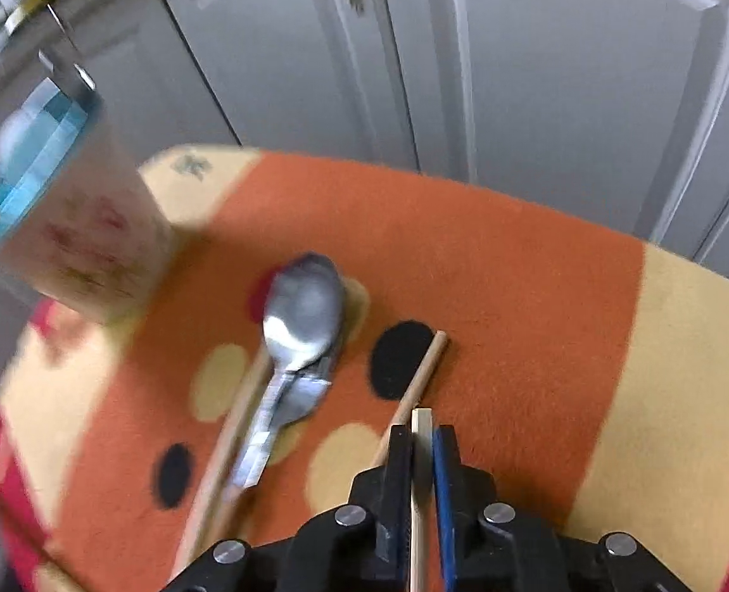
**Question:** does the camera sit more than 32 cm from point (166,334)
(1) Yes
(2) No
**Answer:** 2

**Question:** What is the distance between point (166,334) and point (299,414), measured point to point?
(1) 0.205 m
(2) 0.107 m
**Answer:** 2

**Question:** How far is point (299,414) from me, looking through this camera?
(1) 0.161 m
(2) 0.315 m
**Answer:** 1

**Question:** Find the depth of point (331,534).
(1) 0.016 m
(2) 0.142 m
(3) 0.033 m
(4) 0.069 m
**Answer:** 4

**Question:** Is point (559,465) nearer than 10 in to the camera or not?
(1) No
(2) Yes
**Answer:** 2

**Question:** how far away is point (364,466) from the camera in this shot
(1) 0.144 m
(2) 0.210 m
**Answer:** 1

